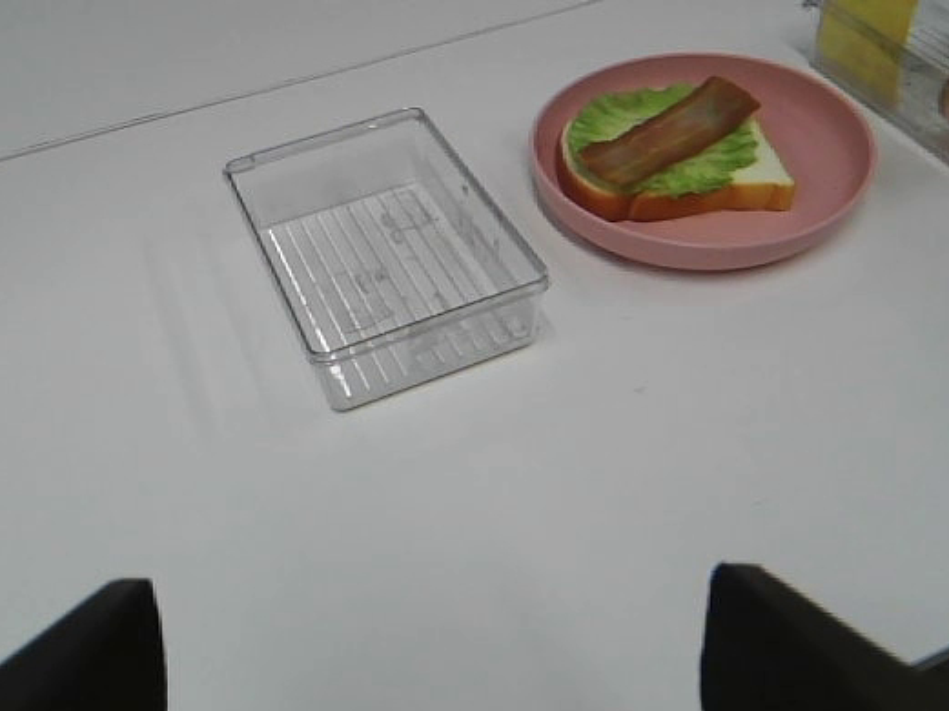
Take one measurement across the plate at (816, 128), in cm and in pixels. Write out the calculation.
Real size ≈ 20.3 cm
Edges: (532, 161), (875, 161)
Apparent size = 875 − 532 = 343 px
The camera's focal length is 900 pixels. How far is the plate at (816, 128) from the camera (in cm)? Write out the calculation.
Depth = focal length × real size / apparent size = 900 × 20.3 / 343 = 53.3 cm
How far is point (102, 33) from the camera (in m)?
0.784
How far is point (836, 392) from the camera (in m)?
0.464
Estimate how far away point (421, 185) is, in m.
0.604
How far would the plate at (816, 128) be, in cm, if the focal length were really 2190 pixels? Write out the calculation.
Depth = focal length × real size / apparent size = 2190 × 20.3 / 343 = 129.6 cm
